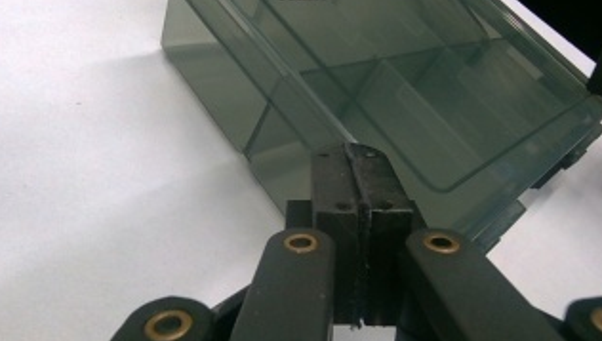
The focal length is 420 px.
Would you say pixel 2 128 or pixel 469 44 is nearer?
pixel 2 128

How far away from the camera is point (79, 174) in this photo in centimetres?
12.1

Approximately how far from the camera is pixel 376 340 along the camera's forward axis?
0.415ft

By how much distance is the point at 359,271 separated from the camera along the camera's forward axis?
0.075m

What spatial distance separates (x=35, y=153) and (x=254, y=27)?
0.074 metres

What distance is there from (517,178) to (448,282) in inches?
3.64

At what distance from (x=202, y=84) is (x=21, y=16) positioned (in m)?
0.069

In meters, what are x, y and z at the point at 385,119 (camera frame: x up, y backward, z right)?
(0.019, -0.151, 0.031)

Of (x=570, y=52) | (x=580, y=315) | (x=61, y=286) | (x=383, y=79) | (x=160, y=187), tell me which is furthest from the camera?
(x=570, y=52)

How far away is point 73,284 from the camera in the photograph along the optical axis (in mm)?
103

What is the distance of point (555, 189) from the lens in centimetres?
23.0

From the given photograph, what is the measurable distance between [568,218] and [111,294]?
0.729ft

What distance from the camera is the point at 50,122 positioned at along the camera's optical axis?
0.128 m

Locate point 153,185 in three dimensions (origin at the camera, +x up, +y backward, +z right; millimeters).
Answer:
(-5, -128, -46)

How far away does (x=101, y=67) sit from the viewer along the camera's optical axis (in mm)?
149

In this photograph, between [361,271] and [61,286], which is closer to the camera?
[361,271]

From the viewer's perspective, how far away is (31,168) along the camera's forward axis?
116mm

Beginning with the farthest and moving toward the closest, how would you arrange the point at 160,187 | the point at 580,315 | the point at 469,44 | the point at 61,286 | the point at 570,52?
the point at 570,52 > the point at 469,44 > the point at 160,187 > the point at 61,286 > the point at 580,315

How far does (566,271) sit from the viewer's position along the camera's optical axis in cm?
18.9

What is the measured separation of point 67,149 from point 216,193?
46 mm

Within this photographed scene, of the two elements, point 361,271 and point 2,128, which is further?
point 2,128

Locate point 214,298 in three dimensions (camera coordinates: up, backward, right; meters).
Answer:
(-0.035, -0.115, -0.024)

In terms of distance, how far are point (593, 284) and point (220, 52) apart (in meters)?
0.197
